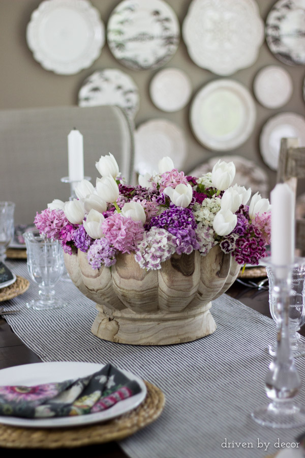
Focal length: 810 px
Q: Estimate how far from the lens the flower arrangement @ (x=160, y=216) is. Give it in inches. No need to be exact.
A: about 47 inches
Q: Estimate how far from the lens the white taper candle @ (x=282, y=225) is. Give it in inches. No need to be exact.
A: about 38 inches
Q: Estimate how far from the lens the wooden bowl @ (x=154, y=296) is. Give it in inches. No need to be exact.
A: about 48 inches
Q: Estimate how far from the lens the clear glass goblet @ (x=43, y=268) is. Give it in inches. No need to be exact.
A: about 56 inches
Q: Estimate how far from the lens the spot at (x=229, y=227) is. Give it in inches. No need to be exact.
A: about 47 inches
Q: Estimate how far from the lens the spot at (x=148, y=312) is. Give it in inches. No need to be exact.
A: about 49 inches
